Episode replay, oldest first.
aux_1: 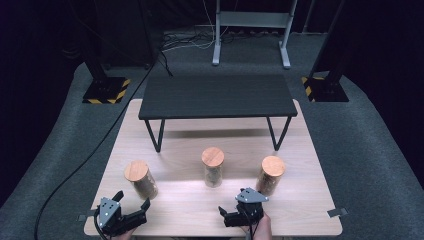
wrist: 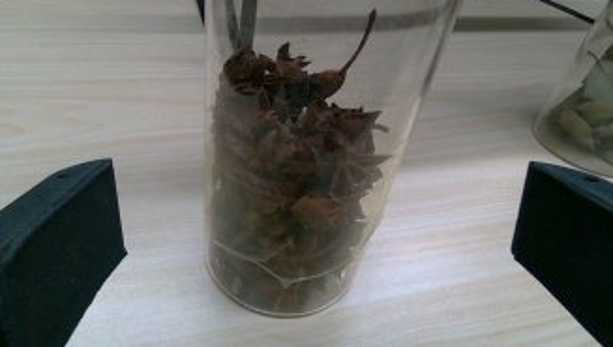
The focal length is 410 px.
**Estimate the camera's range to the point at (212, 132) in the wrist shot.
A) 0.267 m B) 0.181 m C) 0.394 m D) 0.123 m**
D)

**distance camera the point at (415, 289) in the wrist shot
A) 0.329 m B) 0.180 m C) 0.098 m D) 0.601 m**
B)

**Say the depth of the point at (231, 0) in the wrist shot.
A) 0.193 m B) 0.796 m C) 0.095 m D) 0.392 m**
C)

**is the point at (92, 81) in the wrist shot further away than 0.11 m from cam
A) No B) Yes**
B)

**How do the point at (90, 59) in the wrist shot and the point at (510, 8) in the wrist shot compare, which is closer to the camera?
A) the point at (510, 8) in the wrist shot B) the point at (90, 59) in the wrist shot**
B)

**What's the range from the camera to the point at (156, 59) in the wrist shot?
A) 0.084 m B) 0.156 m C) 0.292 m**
C)

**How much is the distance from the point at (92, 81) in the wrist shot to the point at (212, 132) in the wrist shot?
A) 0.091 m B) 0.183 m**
B)

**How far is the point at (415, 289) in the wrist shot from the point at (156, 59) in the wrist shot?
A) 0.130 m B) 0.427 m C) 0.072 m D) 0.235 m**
D)

